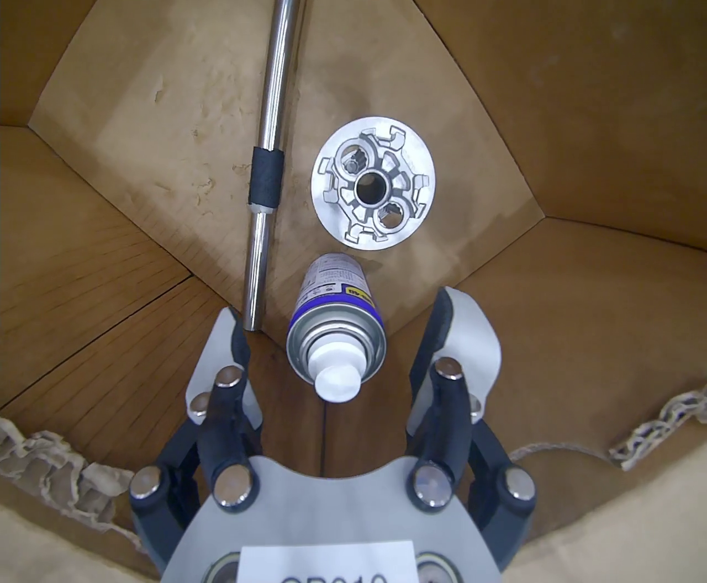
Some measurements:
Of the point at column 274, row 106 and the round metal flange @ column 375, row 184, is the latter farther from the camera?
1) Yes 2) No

1) Yes

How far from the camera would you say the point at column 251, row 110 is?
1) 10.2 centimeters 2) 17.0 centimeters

2) 17.0 centimeters

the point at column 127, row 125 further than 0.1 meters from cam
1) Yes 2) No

1) Yes

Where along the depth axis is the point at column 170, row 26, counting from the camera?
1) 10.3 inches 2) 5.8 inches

2) 5.8 inches

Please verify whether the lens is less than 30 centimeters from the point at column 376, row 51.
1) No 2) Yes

2) Yes

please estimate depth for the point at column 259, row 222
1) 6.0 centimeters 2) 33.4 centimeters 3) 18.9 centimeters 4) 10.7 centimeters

3) 18.9 centimeters

